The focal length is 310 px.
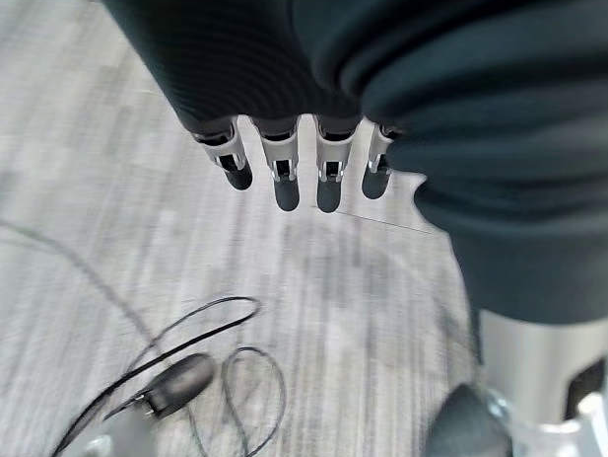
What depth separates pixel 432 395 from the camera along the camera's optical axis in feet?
1.89

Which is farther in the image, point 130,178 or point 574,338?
point 130,178

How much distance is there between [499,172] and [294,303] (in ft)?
1.77

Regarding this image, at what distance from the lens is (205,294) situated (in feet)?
1.77

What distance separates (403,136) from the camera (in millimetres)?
75

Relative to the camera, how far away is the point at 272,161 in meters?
0.16

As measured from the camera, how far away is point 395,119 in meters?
0.07

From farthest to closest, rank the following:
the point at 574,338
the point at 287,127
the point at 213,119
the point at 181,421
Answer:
1. the point at 181,421
2. the point at 287,127
3. the point at 213,119
4. the point at 574,338

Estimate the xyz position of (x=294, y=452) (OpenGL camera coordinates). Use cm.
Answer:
(-1.6, -36.7, -48.5)

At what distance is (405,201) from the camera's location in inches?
28.79

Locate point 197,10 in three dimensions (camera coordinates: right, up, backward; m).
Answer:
(-0.020, 0.041, -0.062)

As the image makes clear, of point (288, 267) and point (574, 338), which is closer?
point (574, 338)

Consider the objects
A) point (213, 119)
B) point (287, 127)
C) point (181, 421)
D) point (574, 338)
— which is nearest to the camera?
point (574, 338)

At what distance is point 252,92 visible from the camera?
8.1cm

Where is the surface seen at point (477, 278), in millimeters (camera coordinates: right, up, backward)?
(48, -14, -84)

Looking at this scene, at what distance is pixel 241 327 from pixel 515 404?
1.618ft

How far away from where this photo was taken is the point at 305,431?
500mm

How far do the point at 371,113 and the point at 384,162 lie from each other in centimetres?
8.2

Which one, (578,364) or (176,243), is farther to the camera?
(176,243)

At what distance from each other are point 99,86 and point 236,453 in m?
0.71

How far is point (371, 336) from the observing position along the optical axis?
588mm

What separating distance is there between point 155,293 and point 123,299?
46mm

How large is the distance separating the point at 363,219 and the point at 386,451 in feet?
1.46
